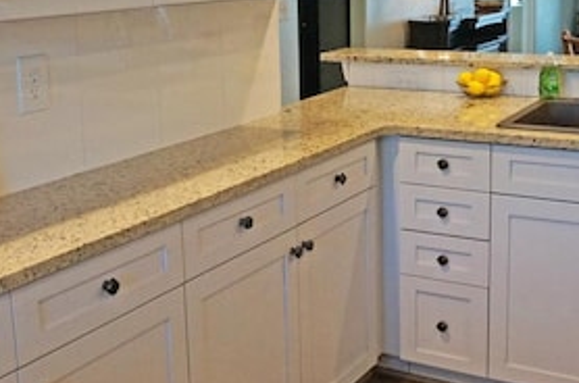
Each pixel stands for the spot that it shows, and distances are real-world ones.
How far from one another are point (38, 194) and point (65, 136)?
20 centimetres

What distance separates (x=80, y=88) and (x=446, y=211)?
120cm

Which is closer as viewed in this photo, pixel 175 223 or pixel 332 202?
pixel 175 223

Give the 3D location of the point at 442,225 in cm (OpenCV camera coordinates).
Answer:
(49, 11, 282)

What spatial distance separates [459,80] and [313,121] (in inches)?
25.9

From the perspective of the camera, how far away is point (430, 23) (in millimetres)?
6385

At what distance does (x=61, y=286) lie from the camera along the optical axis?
174cm

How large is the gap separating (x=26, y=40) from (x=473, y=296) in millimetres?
1563

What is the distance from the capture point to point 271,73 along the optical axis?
303 centimetres

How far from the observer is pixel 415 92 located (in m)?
3.39

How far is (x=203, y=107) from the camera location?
273cm

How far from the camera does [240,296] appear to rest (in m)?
2.24

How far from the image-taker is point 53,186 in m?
2.21

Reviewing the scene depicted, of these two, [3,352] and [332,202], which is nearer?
[3,352]

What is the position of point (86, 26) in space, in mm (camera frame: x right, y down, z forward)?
(-527, -432, 2287)

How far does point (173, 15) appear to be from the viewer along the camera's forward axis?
2.57 meters

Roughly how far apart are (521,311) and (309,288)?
0.70 metres

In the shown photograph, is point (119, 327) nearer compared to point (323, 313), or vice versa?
point (119, 327)

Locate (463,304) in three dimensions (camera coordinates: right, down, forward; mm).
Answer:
(556, 359, 2850)

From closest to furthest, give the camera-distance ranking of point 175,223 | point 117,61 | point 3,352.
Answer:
point 3,352 → point 175,223 → point 117,61

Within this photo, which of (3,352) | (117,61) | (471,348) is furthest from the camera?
(471,348)

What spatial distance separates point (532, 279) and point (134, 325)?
1324mm

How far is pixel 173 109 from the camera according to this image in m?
2.61
